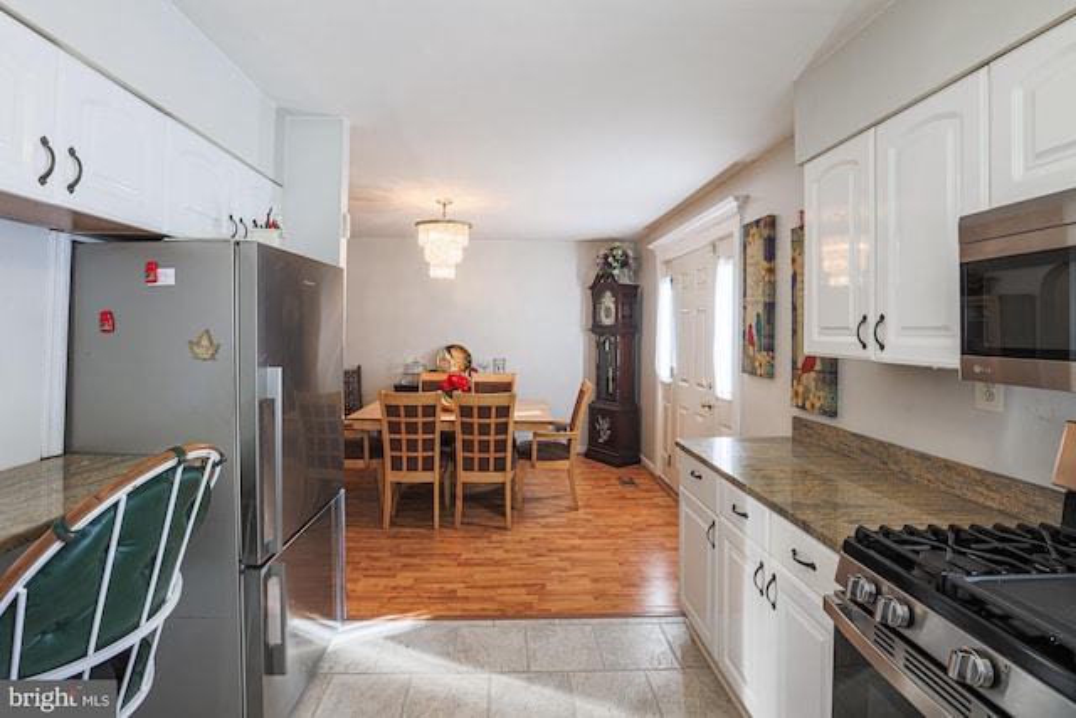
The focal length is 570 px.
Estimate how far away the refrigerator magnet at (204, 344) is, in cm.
174.2
